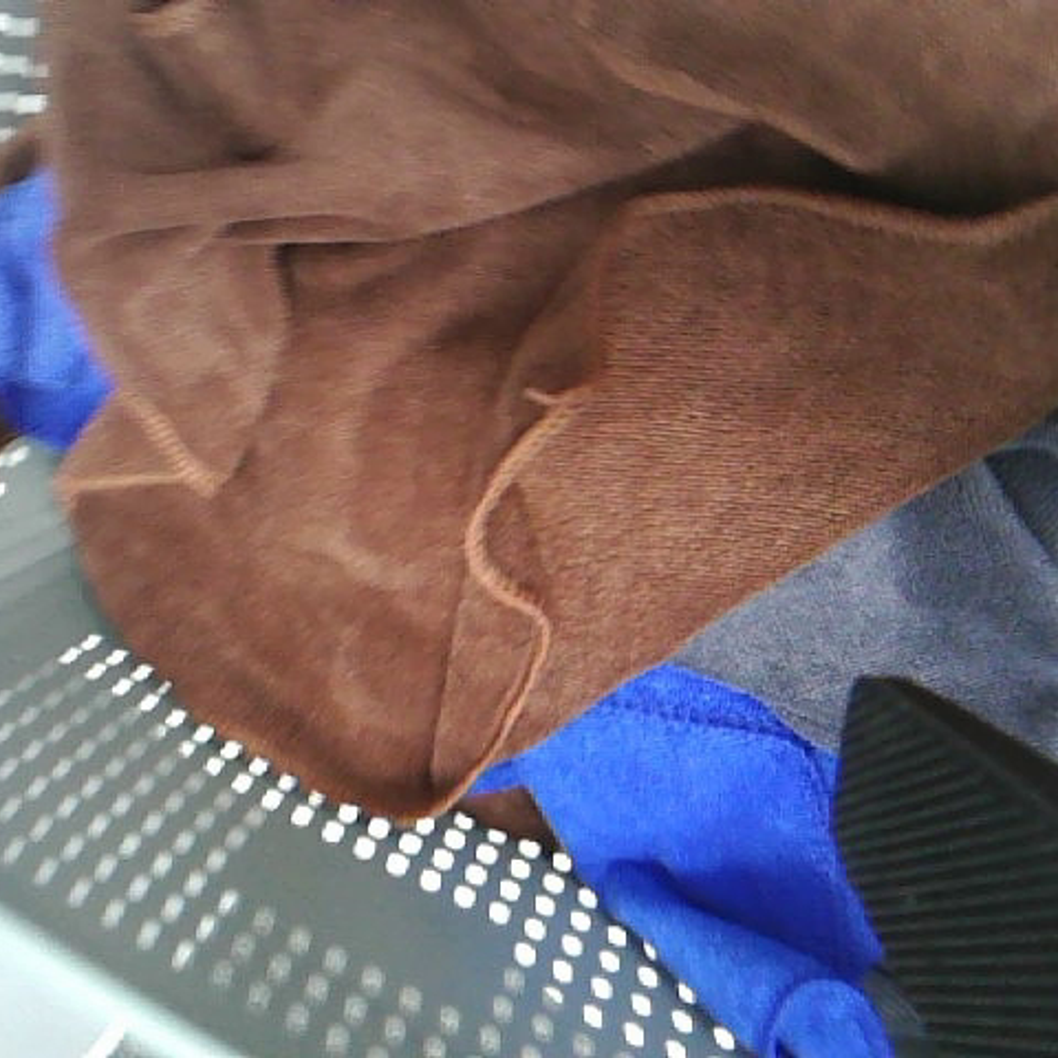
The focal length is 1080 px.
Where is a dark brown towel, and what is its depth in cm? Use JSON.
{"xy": [428, 397], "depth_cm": 27.9}
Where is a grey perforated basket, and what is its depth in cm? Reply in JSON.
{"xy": [252, 882], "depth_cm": 28.3}
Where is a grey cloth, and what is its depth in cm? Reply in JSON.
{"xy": [935, 596], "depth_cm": 25.3}
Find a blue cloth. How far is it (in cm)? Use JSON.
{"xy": [693, 816], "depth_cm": 28.3}
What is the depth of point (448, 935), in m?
0.282
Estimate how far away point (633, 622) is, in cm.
27.0
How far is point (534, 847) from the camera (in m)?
0.320
